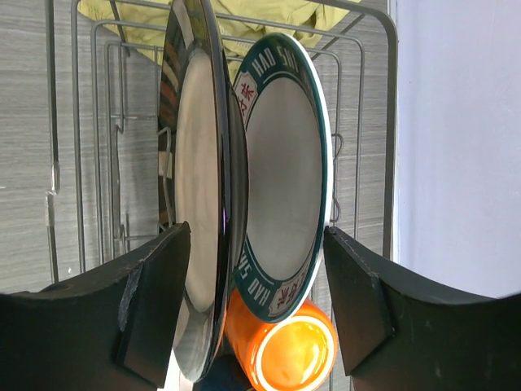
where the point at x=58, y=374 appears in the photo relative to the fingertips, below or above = below
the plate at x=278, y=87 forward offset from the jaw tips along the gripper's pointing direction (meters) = 0.105
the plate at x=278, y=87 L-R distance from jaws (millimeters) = right 13
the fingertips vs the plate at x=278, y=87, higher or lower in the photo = lower
